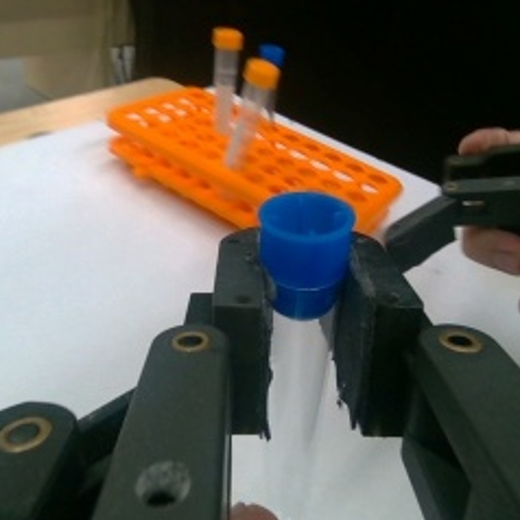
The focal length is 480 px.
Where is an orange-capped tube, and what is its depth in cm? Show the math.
Location: (261, 73)
Edge pixels: (240, 164), (264, 61)
Size in pixels = √((264 - 240)² + (164 - 61)²) = 106 px
Real size ≈ 7.7 cm
Depth = focal length · real size / size in pixels = 480 · 7.7 / 106 = 34.9 cm
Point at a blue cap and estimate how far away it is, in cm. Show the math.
Location: (306, 219)
Edge pixels: (306, 193), (306, 317)
Size in pixels = 317 - 193 = 124 px
Real size ≈ 2.8 cm
Depth = focal length · real size / size in pixels = 480 · 2.8 / 124 = 10.8 cm
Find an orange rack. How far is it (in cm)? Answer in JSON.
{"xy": [171, 145], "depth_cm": 38.8}
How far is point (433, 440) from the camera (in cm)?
7.5
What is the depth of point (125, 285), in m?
0.323
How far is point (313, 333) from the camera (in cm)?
10.5
